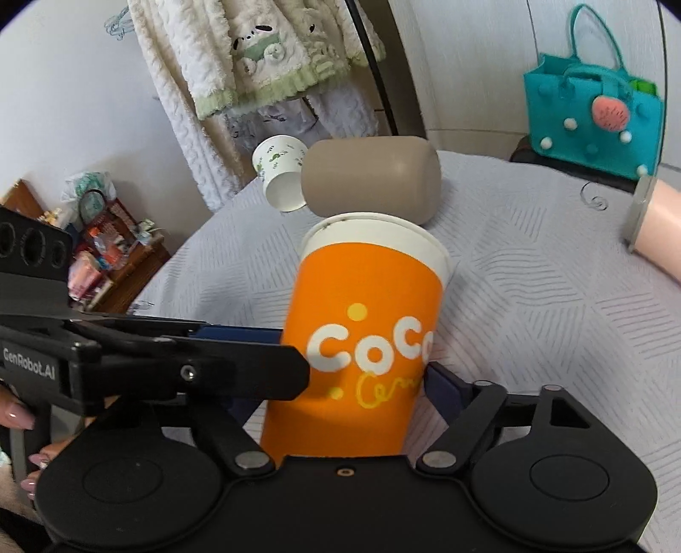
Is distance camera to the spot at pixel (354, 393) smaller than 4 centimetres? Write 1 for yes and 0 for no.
0

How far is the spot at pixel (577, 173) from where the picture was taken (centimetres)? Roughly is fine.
I'd say 48 centimetres.

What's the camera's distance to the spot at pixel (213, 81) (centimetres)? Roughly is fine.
Maybe 48 centimetres.

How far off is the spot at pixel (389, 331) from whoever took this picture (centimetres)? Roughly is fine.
It's about 12 centimetres away.

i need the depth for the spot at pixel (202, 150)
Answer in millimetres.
Close to 773 millimetres.

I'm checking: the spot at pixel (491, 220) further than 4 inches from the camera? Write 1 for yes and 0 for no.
1

